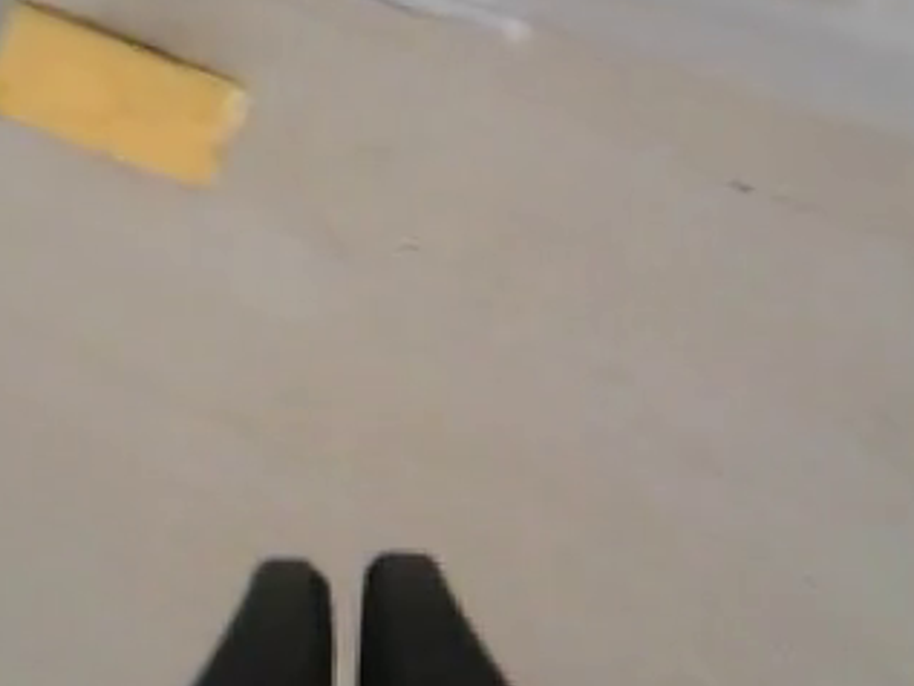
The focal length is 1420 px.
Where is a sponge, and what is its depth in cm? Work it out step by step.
Position in the image: (102, 93)
Opposite edges: (93, 149), (134, 44)
Span in the image = sqrt((134 - 93)^2 + (149 - 44)^2) = 113 px
True span: about 3.3 cm
Distance from the camera = focal length * true span / span in the image = 1420 * 3.3 / 113 = 41.5 cm
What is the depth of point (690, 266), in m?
0.356
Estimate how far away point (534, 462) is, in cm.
37.0
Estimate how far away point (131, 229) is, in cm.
43.4
